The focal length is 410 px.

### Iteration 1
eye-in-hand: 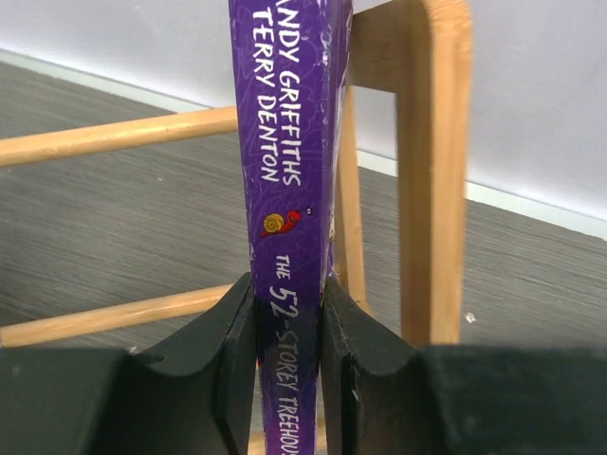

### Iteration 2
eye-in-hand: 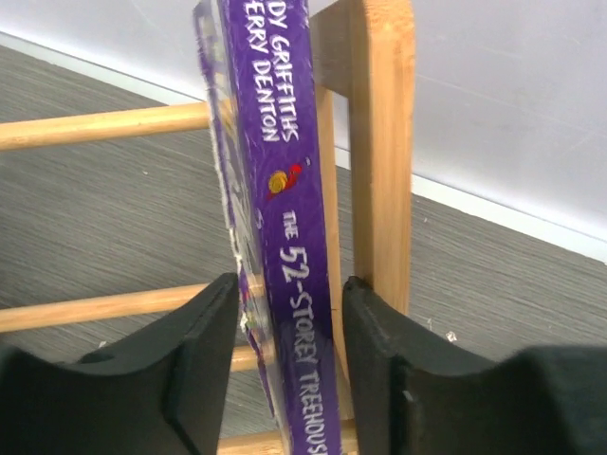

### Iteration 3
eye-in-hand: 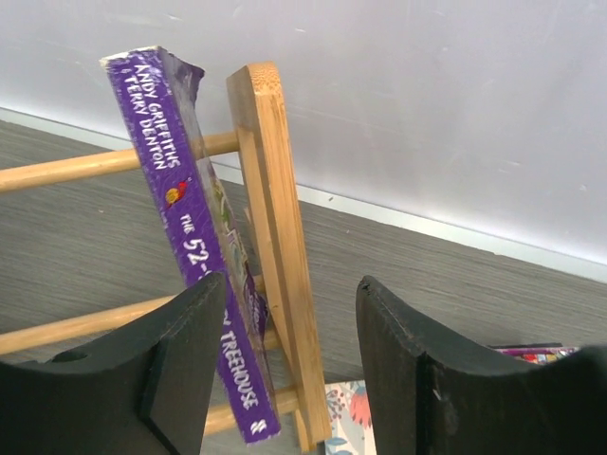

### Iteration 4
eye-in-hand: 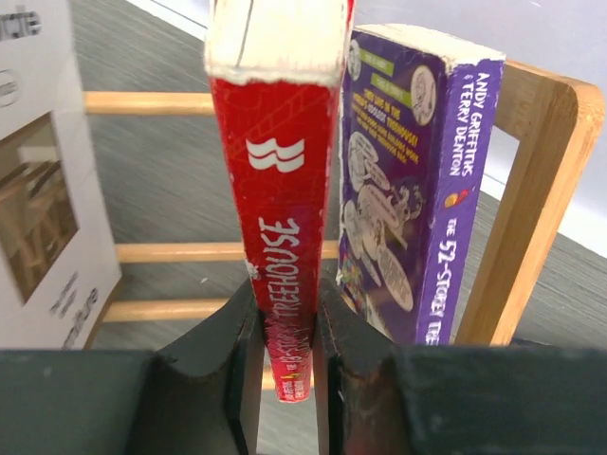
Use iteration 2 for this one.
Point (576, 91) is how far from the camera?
Approximately 249 millimeters.
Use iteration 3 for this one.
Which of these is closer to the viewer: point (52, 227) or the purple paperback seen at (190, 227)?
That's the purple paperback seen at (190, 227).
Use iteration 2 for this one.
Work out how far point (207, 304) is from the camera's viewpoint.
The depth is 108 millimeters.
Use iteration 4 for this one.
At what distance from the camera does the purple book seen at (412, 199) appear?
I'd estimate 188 millimeters.
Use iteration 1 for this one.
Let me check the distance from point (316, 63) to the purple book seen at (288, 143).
Looks like 17 millimeters.
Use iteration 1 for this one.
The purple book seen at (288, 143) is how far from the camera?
85 millimeters.
